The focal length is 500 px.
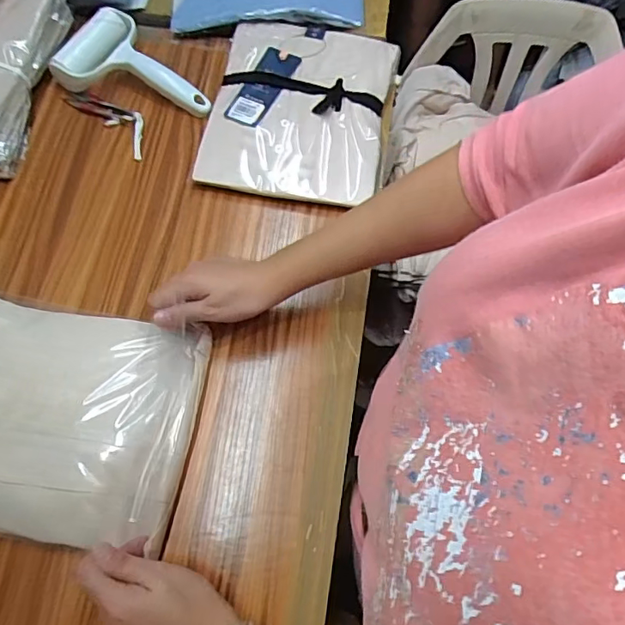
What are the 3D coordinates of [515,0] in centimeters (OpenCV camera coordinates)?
(34.7, -53.4, 85.6)

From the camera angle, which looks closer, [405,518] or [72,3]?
[405,518]

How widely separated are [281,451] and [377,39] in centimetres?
53.3

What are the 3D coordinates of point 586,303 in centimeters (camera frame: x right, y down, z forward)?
(10.0, -0.3, 18.2)

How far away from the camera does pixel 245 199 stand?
1.908ft

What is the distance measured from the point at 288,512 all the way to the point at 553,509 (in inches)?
12.89

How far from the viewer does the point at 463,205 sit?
1.280ft

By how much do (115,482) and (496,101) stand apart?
37.47 inches

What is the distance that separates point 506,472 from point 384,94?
1.770ft

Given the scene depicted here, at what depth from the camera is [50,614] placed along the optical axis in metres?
0.424

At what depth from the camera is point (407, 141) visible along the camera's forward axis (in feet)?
2.678

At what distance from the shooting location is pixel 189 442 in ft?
1.493

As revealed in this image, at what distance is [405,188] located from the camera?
0.406 meters

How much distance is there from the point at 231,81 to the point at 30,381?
0.410 meters

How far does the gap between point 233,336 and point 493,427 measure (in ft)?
1.143

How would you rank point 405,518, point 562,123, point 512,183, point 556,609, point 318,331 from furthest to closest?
point 318,331
point 512,183
point 562,123
point 405,518
point 556,609

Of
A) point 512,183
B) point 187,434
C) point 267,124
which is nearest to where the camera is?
point 512,183

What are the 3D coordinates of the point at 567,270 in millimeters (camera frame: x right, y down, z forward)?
(97, -16, 191)

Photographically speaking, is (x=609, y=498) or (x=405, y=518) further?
(x=405, y=518)

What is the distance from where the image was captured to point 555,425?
7.29 inches

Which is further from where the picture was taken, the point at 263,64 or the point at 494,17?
the point at 494,17

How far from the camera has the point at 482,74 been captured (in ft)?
3.135

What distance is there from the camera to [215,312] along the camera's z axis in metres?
0.444
